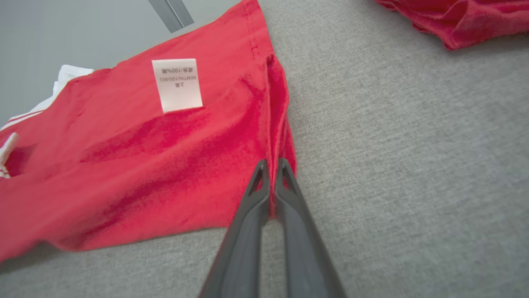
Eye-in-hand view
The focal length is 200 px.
> How broad is the white label? Give it in inches.
Somewhere near 1.0 in.
> The white label is how far from the camera? Give it in inches.
I'd estimate 5.0 in.
> Estimate the distance that separates the red garment near (131, 173) and the white label near (175, 70). Give it in inches.
Estimated: 2.7 in.
> distance camera the red garment near (131, 173)
Give it in inches.
Roughly 4.7 in from the viewpoint.
